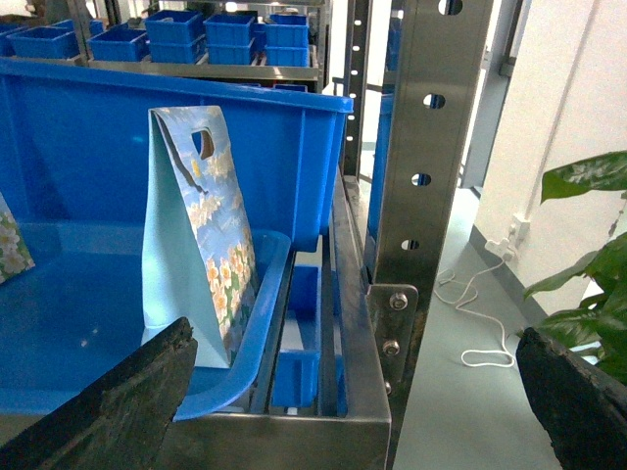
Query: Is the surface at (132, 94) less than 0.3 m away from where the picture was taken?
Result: No
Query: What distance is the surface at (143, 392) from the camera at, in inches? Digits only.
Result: 3.0
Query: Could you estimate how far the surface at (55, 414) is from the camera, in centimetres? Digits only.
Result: 6.7
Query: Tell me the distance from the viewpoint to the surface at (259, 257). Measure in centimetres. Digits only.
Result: 39.7
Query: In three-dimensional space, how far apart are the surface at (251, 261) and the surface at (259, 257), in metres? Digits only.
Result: 0.058
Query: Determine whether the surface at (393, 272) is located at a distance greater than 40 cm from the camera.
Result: No
